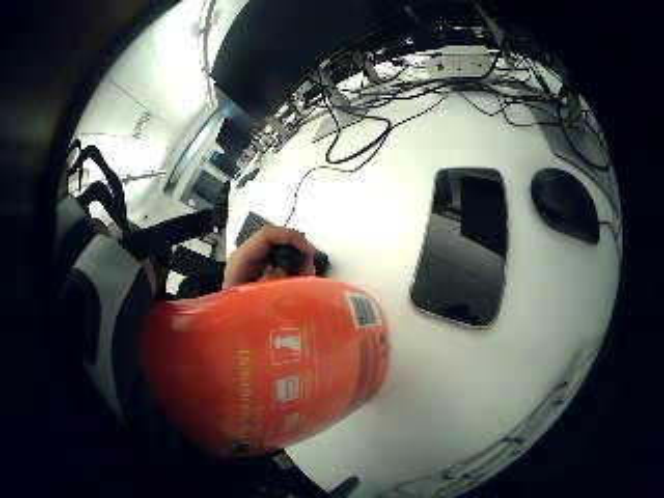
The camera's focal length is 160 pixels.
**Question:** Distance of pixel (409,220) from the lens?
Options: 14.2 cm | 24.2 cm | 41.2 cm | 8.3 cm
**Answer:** 14.2 cm

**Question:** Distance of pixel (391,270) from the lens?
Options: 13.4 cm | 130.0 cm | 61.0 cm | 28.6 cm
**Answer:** 13.4 cm

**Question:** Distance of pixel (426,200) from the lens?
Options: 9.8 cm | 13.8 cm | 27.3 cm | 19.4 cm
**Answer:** 13.8 cm

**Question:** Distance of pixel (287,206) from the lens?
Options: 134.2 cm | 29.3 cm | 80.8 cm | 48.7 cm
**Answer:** 29.3 cm

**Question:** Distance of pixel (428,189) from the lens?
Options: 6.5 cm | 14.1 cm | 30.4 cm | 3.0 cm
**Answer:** 14.1 cm

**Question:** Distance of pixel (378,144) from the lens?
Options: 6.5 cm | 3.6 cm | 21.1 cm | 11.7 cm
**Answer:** 21.1 cm

